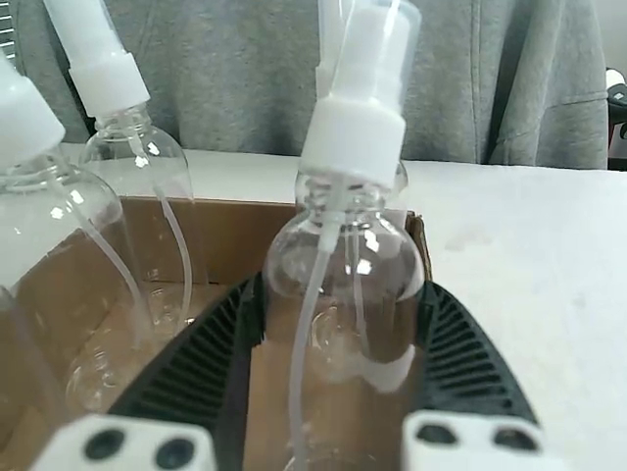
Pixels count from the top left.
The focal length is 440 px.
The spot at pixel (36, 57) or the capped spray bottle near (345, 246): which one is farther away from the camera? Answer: spot at pixel (36, 57)
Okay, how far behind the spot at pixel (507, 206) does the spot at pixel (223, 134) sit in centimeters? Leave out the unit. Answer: 5.6
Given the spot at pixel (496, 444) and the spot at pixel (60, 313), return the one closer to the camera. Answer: spot at pixel (496, 444)
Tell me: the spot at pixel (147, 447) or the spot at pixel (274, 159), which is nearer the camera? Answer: spot at pixel (147, 447)
